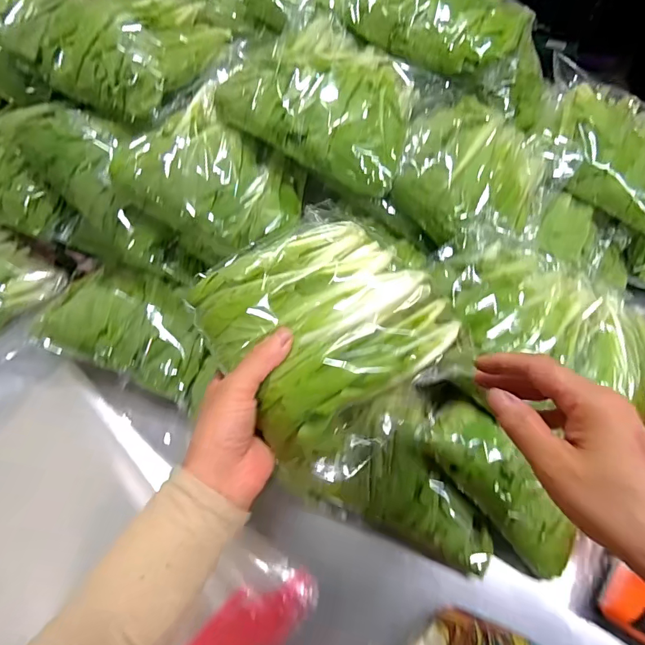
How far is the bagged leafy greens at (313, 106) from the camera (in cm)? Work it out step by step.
Edge pixels: (217, 86), (390, 187)
True size ~ 21.5 cm
Apparent size = sqrt((390 - 217)**2 + (187 - 86)**2) = 200 px
Focal length ~ 440 px
Depth = focal length * true size / apparent size = 440 * 21.5 / 200 = 47.3 cm
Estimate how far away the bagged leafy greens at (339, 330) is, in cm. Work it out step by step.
Edge pixels: (246, 252), (367, 452)
True size ~ 18.7 cm
Apparent size = sqrt((367 - 246)**2 + (452 - 252)**2) = 234 px
Depth = focal length * true size / apparent size = 440 * 18.7 / 234 = 35.2 cm
